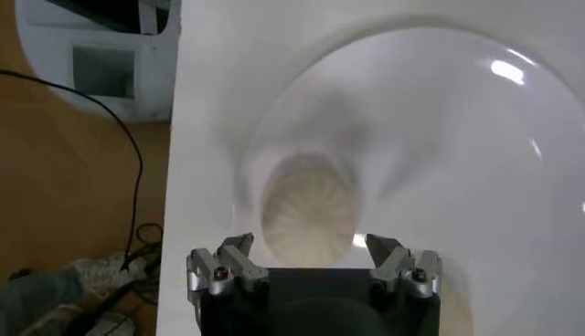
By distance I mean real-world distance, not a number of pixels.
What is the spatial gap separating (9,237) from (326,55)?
1.337 metres

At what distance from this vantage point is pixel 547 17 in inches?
10.34

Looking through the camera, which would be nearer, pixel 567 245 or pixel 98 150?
pixel 567 245

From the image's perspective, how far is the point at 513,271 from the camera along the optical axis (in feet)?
0.882

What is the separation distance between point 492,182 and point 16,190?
138.5 cm

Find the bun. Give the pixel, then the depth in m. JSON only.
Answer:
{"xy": [308, 209], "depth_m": 0.226}

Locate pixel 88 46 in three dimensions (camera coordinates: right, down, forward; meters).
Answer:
(-0.542, -0.322, 0.774)

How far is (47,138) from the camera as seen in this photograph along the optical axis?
1024 mm

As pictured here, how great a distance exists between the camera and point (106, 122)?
3.318 ft

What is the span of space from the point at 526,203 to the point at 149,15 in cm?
87.3

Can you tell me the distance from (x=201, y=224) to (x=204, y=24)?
184mm

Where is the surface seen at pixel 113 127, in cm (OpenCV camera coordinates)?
(-62.1, -14.3, 101.3)

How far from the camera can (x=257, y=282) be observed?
147 mm

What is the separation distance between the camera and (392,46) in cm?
24.5

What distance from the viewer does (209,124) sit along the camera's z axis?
10.83 inches

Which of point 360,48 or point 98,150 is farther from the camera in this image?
point 98,150

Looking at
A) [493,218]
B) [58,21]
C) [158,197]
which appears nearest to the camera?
[493,218]

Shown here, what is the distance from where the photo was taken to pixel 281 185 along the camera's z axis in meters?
0.243
